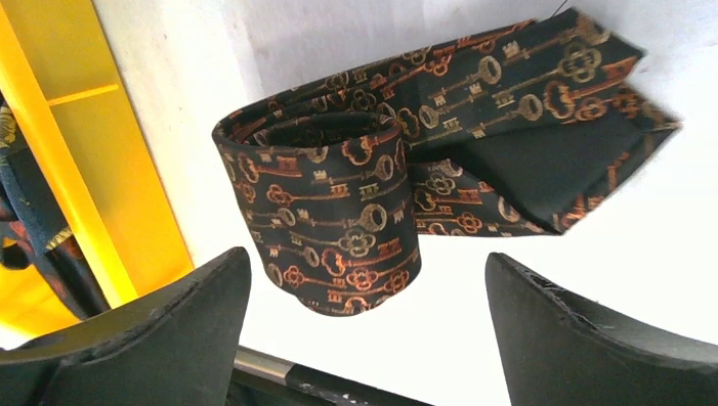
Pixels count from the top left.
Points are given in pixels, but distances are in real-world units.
So how far is pixel (334, 403) from pixel (515, 115)? A rough figure will do.
Answer: Looks like 0.24 m.
depth of pixel (456, 246)
A rough figure will do.
Answer: Looks like 0.20 m.
Give an estimate of the distance between pixel (550, 122) and pixel (456, 246). A rough figure will do.
Answer: Around 0.07 m.
From this vantage point, how far off is pixel (550, 122)? A rough figure will do.
Answer: 0.15 m from the camera.
From where the camera stands, is pixel (582, 306) or pixel (515, 115) closer?
Answer: Pixel (582, 306) is closer to the camera.
